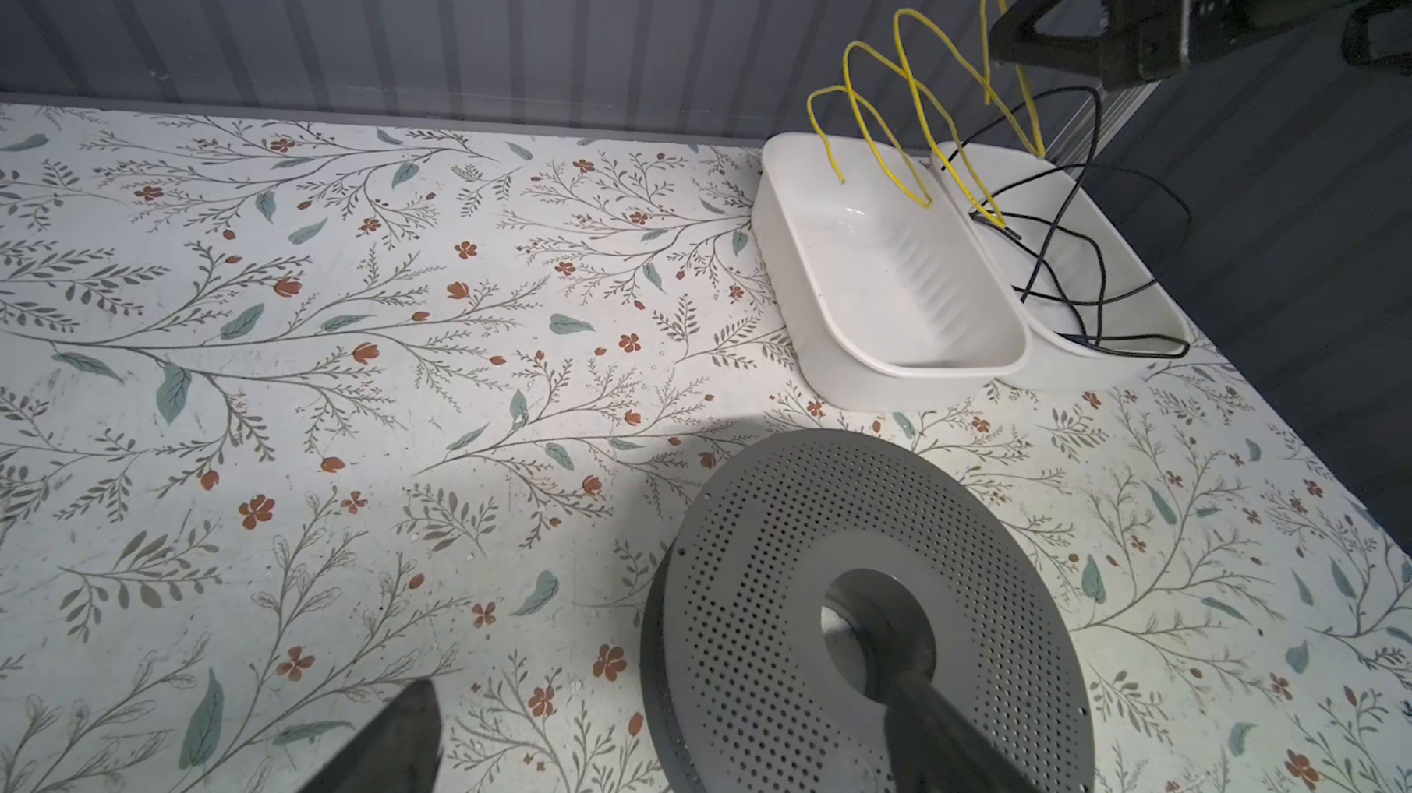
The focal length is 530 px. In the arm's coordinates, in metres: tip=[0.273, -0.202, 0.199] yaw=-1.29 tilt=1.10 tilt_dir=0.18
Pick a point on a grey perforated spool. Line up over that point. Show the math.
Grey perforated spool: pixel (822, 505)
Where the gripper would land: (583, 775)
Gap right in the image: about 0.107 m
Gap up in the image: about 0.102 m
Image right, in the arm's axes = (cos(yaw), sin(yaw)) = (cos(-1.29), sin(-1.29)) = (0.277, -0.961)
Image up, in the arm's axes = (-sin(yaw), cos(yaw)) = (0.961, 0.277)
Move = gap right * image right + gap up * image up = 0.107 * (0.277, -0.961) + 0.102 * (0.961, 0.277) = (0.128, -0.075) m
New position = tip + move = (0.273, -0.202) + (0.128, -0.075) = (0.401, -0.277) m
Length of the move = sqrt(0.128^2 + (-0.075)^2) = 0.148 m
Already lined up (within 0.02 m)? 0.148 >= 0.02, so no
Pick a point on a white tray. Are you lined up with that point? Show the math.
White tray: pixel (900, 314)
Where the gripper would land: (583, 775)
Gap right in the image: about 0.247 m
Gap up in the image: about 0.310 m
Image right, in the arm's axes = (cos(yaw), sin(yaw)) = (cos(-1.29), sin(-1.29)) = (0.277, -0.961)
Image up, in the arm's axes = (-sin(yaw), cos(yaw)) = (0.961, 0.277)
Move = gap right * image right + gap up * image up = 0.247 * (0.277, -0.961) + 0.310 * (0.961, 0.277) = (0.366, -0.151) m
New position = tip + move = (0.273, -0.202) + (0.366, -0.151) = (0.639, -0.353) m
Length of the move = sqrt(0.366^2 + (-0.151)^2) = 0.396 m
Lined up (within 0.02 m)? 0.396 >= 0.02, so no
